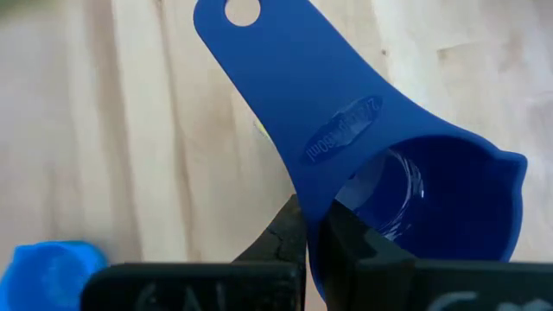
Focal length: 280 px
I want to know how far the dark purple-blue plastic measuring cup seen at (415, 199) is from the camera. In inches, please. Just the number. 5.0
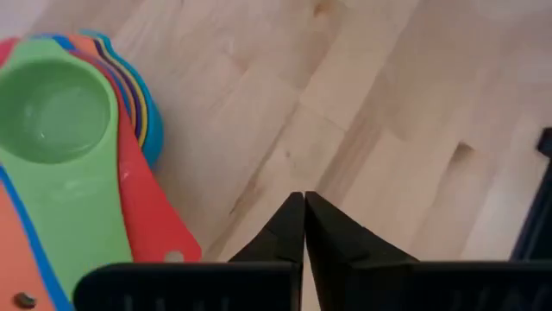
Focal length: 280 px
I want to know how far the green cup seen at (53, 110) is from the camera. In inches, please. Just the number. 5.5
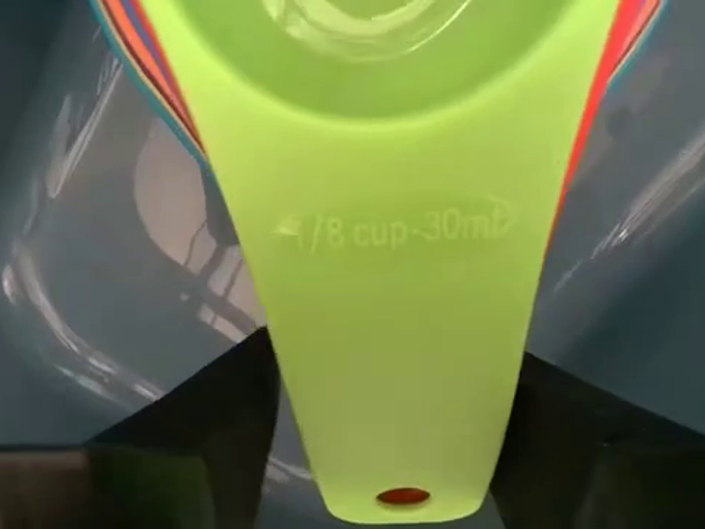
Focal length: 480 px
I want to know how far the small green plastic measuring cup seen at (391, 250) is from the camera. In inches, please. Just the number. 2.3
